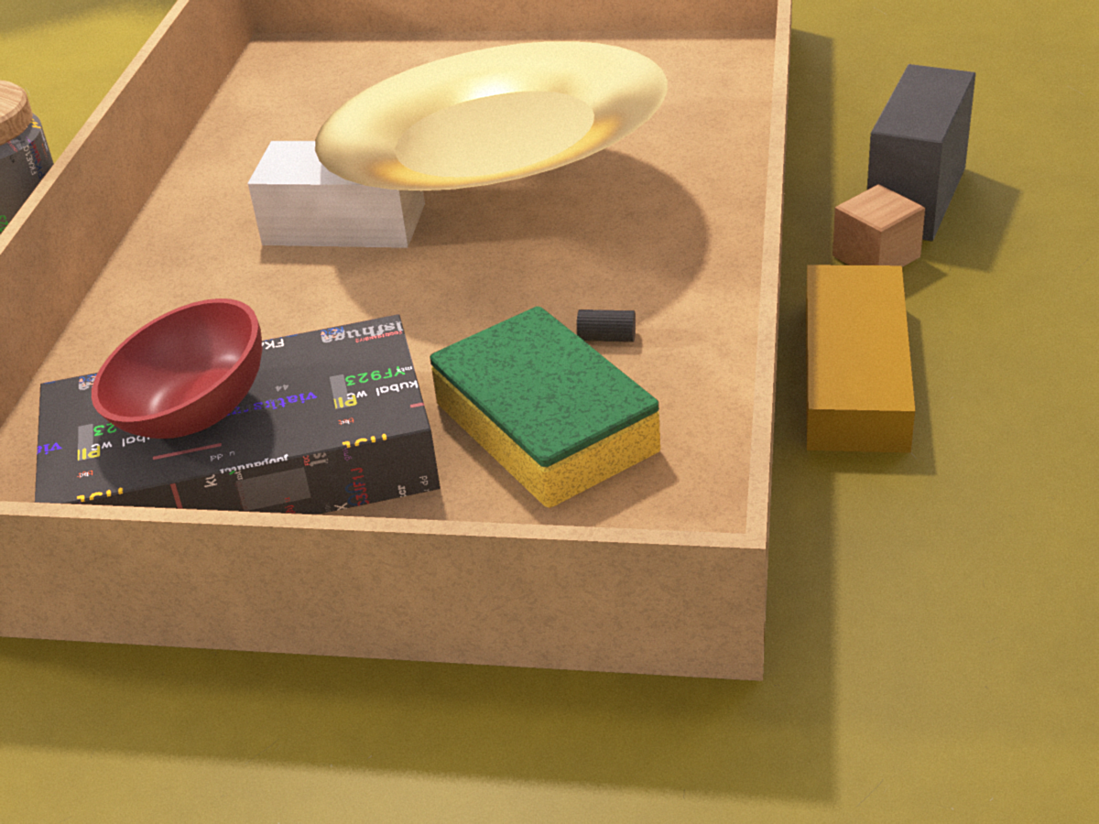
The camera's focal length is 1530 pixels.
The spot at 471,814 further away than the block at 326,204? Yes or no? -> no
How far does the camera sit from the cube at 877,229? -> roughly 816 millimetres
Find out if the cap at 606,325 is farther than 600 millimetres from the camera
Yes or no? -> yes
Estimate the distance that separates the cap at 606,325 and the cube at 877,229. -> roughly 155 millimetres
